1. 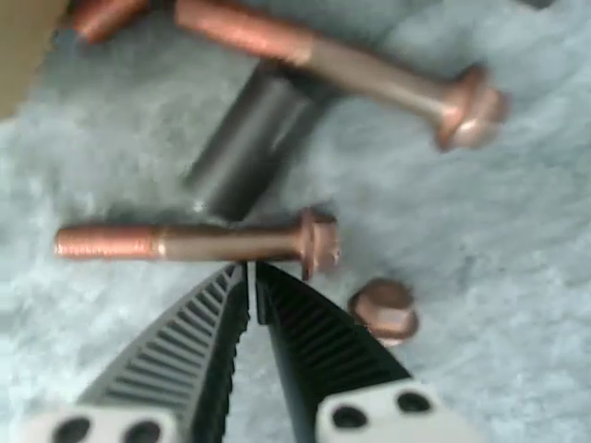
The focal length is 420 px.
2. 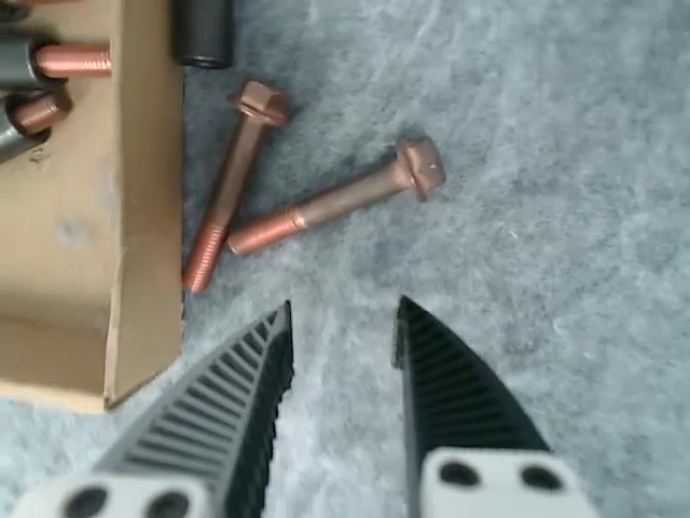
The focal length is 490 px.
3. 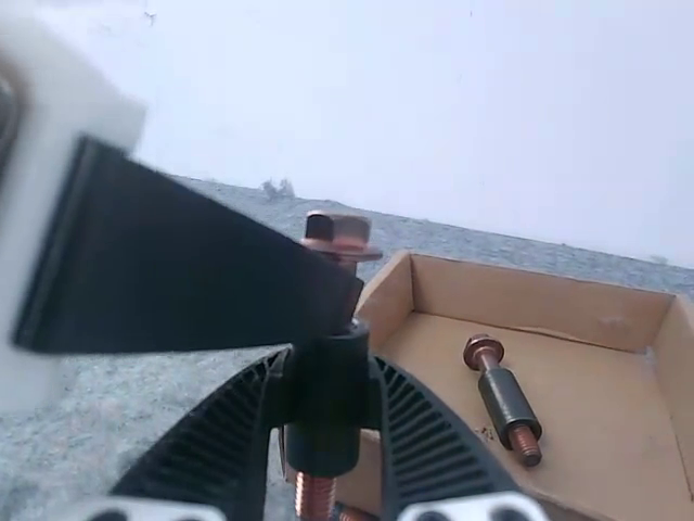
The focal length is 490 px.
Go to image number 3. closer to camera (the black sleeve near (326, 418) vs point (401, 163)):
The black sleeve near (326, 418).
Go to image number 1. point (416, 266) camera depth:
12.1 centimeters.
